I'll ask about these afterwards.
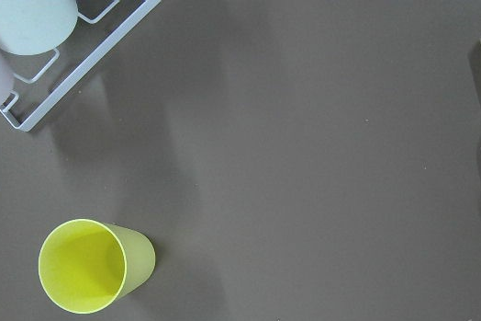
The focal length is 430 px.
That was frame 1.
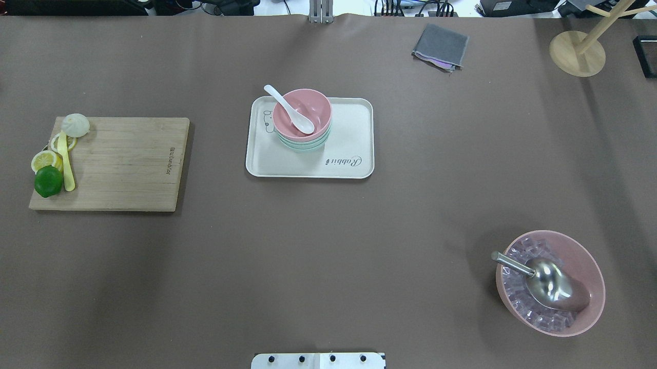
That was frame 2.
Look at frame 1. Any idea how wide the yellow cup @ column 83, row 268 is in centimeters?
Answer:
I'd put it at 8.7 centimeters.
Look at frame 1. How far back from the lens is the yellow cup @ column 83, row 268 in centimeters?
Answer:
Approximately 37.2 centimeters.
